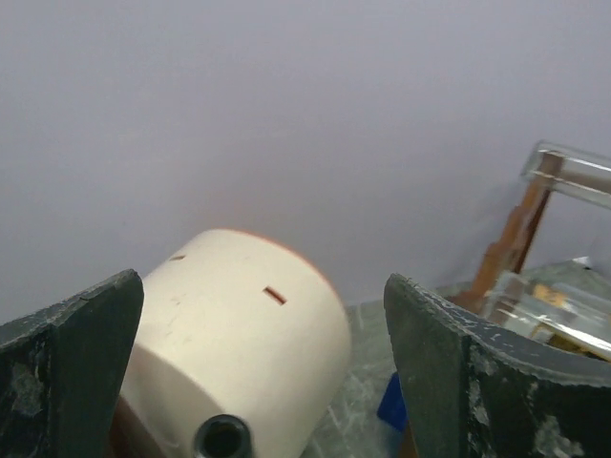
[INFO] depth at point (546, 340): 438mm
[INFO] depth at point (550, 256): 851mm
[INFO] depth at point (379, 301): 732mm
[INFO] depth at point (73, 192): 482mm
[INFO] depth at the wine rack at (509, 234): 464mm
[INFO] depth at point (396, 225): 672mm
[INFO] camera distance difference point (12, 243) vs point (124, 283): 359mm
